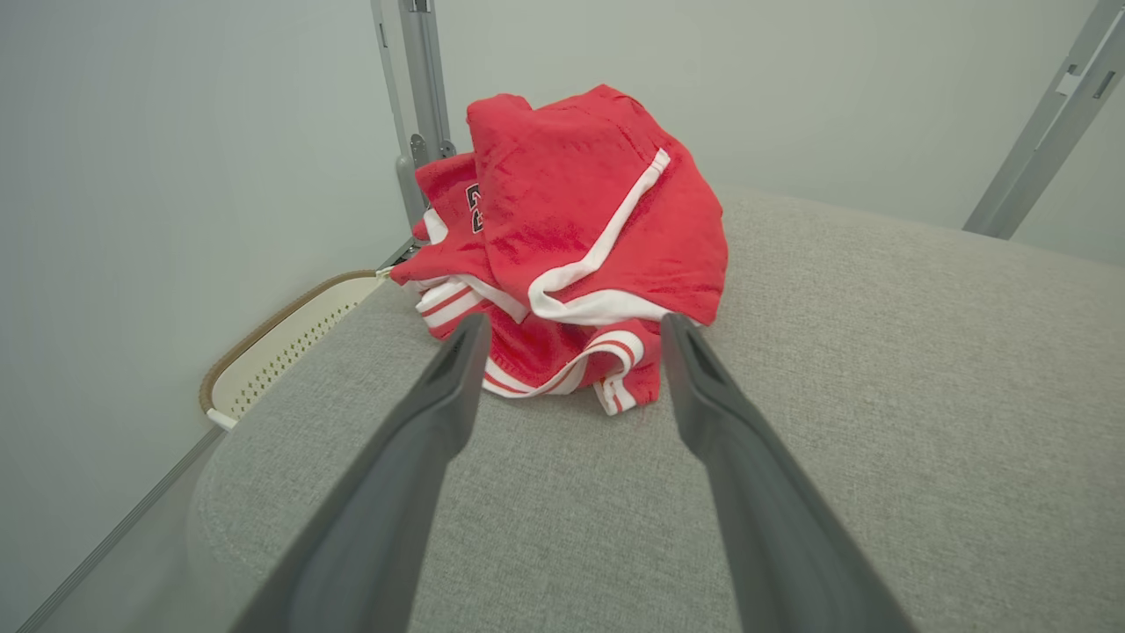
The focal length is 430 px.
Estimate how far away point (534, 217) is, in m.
0.26
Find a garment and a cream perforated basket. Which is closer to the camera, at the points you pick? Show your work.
Garment: pixel (572, 222), depth ≈ 26.0 cm
Cream perforated basket: pixel (251, 366), depth ≈ 55.6 cm
Depths: 26.0 < 55.6
Answer: garment
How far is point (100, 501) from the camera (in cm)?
42.3
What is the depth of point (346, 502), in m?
0.06
